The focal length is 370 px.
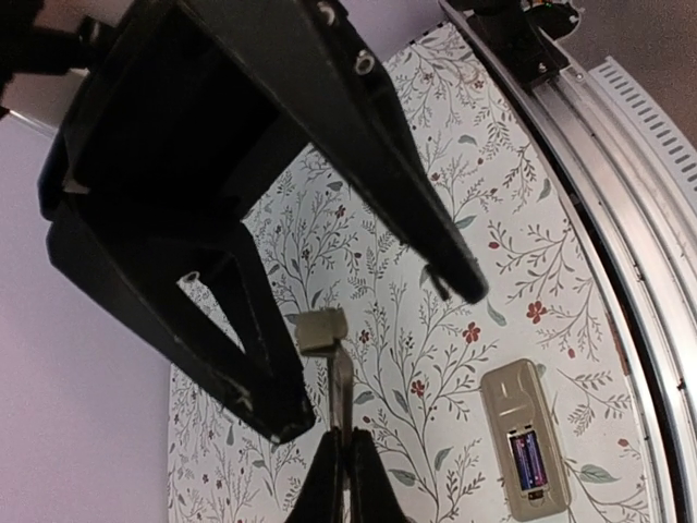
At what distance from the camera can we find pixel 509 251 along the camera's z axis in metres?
0.33

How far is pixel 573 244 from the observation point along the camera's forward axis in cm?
28.7

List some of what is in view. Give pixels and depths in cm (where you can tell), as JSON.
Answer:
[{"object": "cover", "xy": [322, 330]}, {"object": "batteries", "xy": [527, 459], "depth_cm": 23.2}, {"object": "remote", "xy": [526, 436], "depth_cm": 24.0}]

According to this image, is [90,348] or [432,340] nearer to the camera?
[432,340]

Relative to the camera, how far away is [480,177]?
14.80 inches

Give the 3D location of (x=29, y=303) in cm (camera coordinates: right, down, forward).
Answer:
(-55.3, 8.2, 48.7)

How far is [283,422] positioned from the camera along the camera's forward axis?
79 mm

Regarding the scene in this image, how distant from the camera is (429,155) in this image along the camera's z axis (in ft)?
1.42

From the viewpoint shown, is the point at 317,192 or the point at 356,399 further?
the point at 317,192

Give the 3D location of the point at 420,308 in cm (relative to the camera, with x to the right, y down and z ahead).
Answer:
(7.7, 5.3, 36.8)

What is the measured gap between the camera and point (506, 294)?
12.39 inches

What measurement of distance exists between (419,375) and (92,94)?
0.34 meters

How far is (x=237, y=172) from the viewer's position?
0.377ft

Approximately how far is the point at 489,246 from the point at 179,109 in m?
0.32

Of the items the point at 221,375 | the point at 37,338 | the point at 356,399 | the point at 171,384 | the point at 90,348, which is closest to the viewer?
the point at 221,375

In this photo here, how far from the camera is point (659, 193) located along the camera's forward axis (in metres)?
0.24

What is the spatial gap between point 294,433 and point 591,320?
27.7 centimetres

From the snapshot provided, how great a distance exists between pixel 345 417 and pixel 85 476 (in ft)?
2.13
